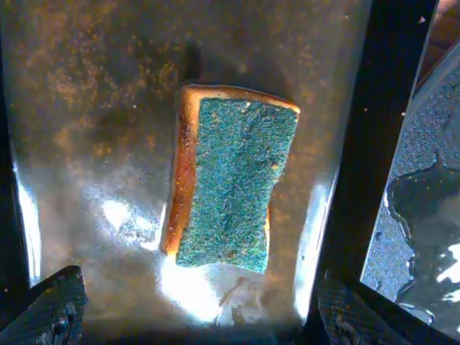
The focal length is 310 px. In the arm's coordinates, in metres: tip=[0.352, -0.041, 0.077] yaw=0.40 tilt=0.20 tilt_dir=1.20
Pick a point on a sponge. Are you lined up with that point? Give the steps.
Sponge: pixel (228, 177)
Where the gripper would land: (182, 203)
Gap right in the picture: about 0.021 m
Gap up in the picture: about 0.015 m
Picture right, in the arm's axes = (cos(yaw), sin(yaw)) = (cos(0.40), sin(0.40)) = (0.921, 0.389)
Picture up, in the arm's axes = (-sin(yaw), cos(yaw)) = (-0.389, 0.921)
Move = gap right * picture right + gap up * picture up = 0.021 * (0.921, 0.389) + 0.015 * (-0.389, 0.921) = (0.014, 0.022) m
Target = tip + move = (0.352, -0.041) + (0.014, 0.022) = (0.366, -0.019) m
Length of the move = sqrt(0.014^2 + 0.022^2) = 0.026 m
Lined up (within 0.02 m)? 0.026 >= 0.02, so no
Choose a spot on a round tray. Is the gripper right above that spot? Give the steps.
Round tray: pixel (459, 192)
Where the gripper would land: (182, 203)
Gap right in the picture: about 0.180 m
Gap up in the picture: about -0.009 m, ignoring height (the point only appears above the landing spot because of the viewpoint)
Picture right, in the arm's axes = (cos(yaw), sin(yaw)) = (cos(0.40), sin(0.40)) = (0.921, 0.389)
Picture up, in the arm's axes = (-sin(yaw), cos(yaw)) = (-0.389, 0.921)
Move = gap right * picture right + gap up * picture up = 0.180 * (0.921, 0.389) + (-0.009) * (-0.389, 0.921) = (0.169, 0.062) m
Target = tip + move = (0.352, -0.041) + (0.169, 0.062) = (0.521, 0.021) m
Length of the move = sqrt(0.169^2 + 0.062^2) = 0.180 m
Lined up (within 0.02 m)? 0.180 >= 0.02, so no
